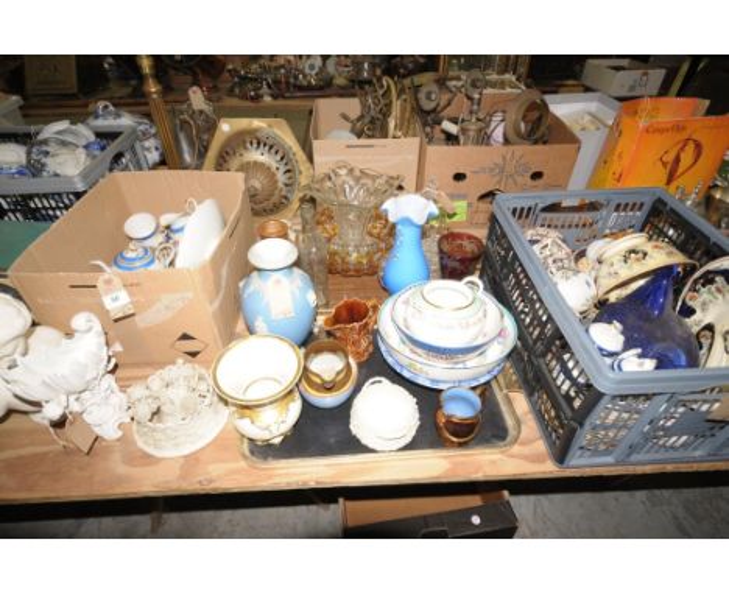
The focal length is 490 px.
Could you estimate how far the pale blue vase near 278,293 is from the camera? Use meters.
Its depth is about 0.905 meters.

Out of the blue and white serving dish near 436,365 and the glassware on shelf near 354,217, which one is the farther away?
The glassware on shelf is further.

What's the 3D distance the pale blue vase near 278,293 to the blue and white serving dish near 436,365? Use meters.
Best guess: 0.317 meters.

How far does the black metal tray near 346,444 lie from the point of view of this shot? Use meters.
It's about 0.867 meters away.

